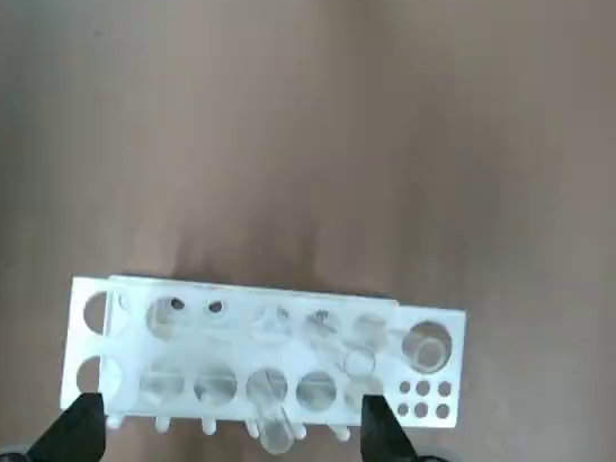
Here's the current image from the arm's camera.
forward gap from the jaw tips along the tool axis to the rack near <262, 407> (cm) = 8.0
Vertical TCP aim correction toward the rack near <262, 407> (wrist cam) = down
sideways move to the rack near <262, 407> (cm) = right by 0.9
